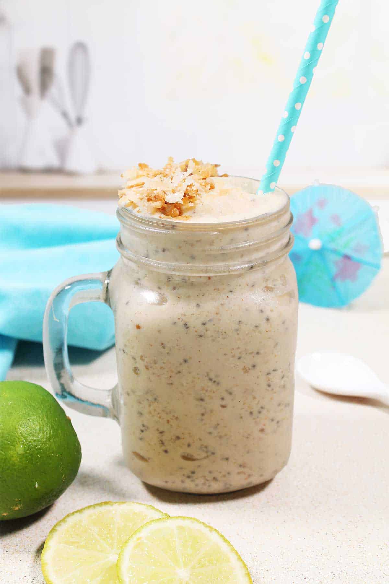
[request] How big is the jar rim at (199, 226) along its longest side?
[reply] 7 cm
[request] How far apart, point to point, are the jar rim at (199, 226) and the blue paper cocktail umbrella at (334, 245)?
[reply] 24 cm
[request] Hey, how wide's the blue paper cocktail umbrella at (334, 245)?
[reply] 8 cm
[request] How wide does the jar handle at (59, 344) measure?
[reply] 4 cm
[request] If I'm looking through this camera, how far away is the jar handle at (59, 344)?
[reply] 45 cm
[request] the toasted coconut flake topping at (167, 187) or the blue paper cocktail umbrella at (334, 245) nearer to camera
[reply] the toasted coconut flake topping
